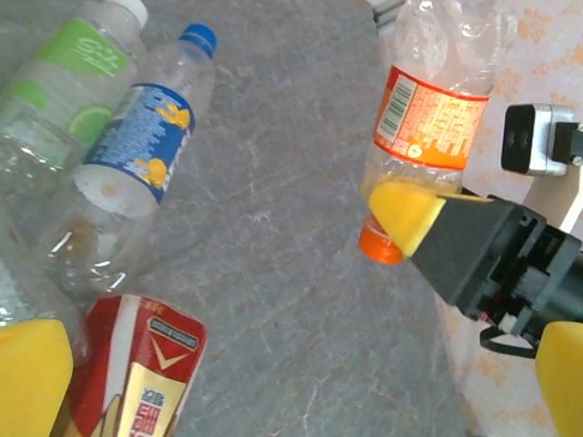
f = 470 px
How much reach is still needed along the approach axis to get level with the white cap at <130, 1>? Report lengths in cm.
29.3

Operator check: the blue label left or right of TCP?
left

In which direction and by how much should the end effector translate sideways to align with the white cap at <130, 1>? Report lengths in cm. Positive means right.
-12.8

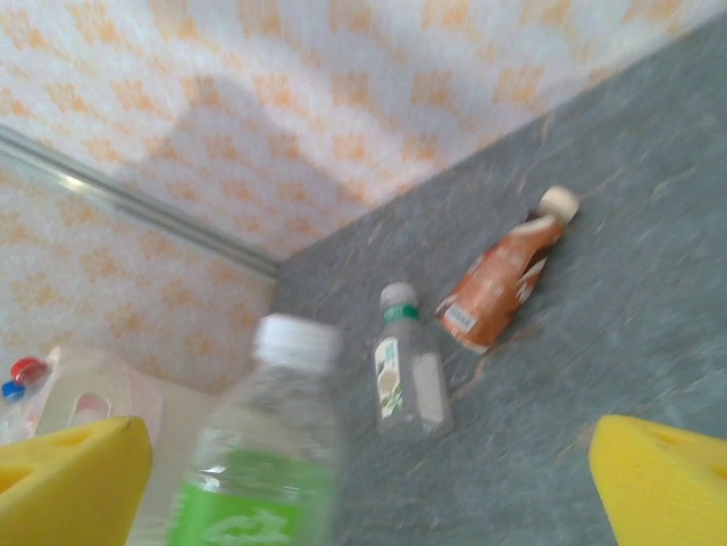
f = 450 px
How much reach is still needed along the approach axis to get level with the orange-brown bottle? Report lengths in cm.
27.3

Operator check: the orange-brown bottle left or right of TCP?
right

